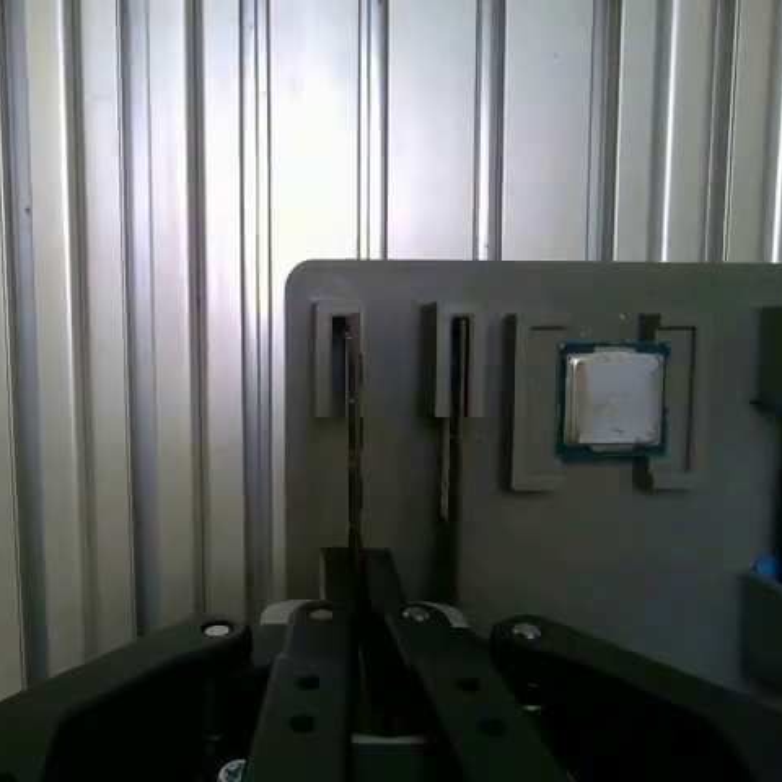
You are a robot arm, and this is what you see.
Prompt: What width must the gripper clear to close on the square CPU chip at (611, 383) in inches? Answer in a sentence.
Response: My estimate is 1.3 in.

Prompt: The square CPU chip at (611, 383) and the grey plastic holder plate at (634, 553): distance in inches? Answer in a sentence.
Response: The distance is about 2.5 in.

